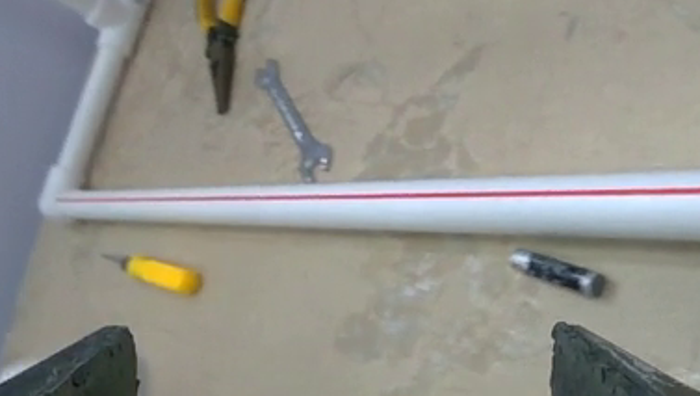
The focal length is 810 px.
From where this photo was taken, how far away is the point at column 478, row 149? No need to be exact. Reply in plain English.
The depth is 393 millimetres.
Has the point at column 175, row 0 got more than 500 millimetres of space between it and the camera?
yes
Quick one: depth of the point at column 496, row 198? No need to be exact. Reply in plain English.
Its depth is about 336 millimetres.
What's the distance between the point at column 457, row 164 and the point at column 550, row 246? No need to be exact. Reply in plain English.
They're about 76 millimetres apart.
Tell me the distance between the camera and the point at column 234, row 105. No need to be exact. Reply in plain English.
597 millimetres or so.
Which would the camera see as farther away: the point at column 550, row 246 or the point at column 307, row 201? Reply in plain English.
The point at column 307, row 201, by depth.
